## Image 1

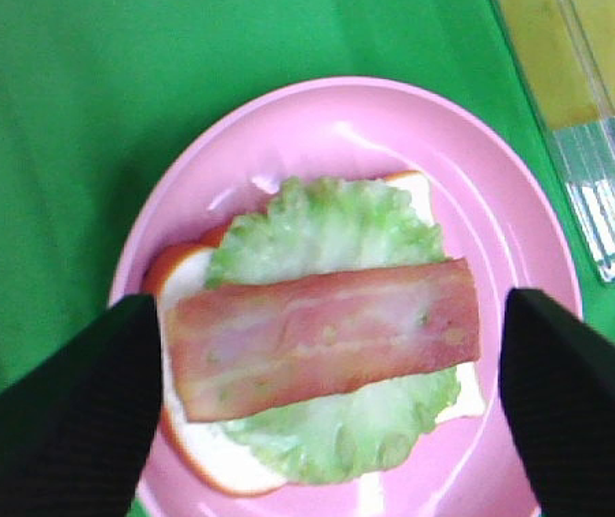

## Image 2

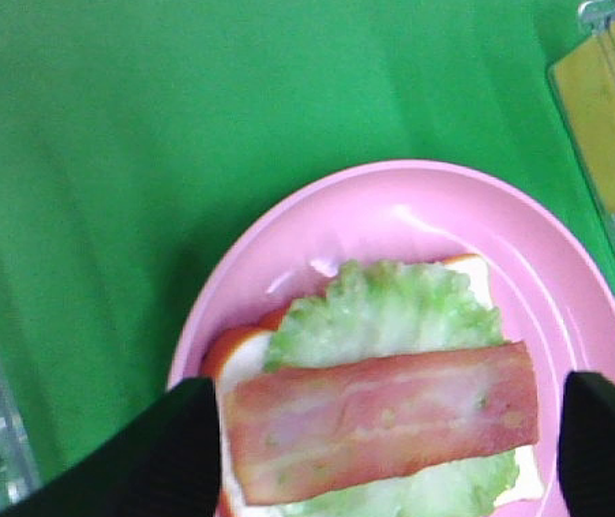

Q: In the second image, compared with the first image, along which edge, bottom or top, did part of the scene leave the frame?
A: bottom
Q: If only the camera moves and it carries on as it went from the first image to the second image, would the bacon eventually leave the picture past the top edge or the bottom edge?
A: the bottom edge
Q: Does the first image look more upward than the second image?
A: no
